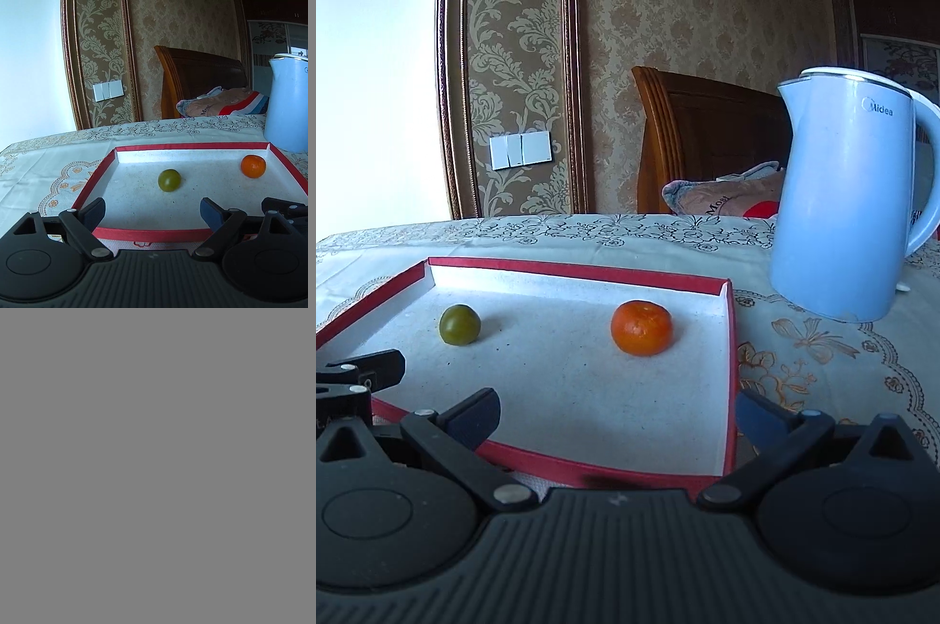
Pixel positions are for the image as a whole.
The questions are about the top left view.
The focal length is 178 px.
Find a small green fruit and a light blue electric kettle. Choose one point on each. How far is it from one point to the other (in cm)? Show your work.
Small green fruit: at (169, 180), depth ≈ 24.6 cm
Light blue electric kettle: at (295, 104), depth ≈ 28.9 cm
Gap across the image ≈ 33.1 cm
Depth gap = 28.9 - 24.6 = 4.3 cm
Distance = sqrt(gap across the image^2 + depth gap^2) = sqrt(33.1^2 + 4.3^2) = 33.4 cm
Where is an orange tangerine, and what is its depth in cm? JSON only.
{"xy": [253, 166], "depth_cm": 24.7}
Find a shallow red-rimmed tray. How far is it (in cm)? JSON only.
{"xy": [150, 233], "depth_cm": 16.7}
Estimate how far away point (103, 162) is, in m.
0.291
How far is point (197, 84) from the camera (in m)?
1.280
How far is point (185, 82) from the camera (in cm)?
116.8
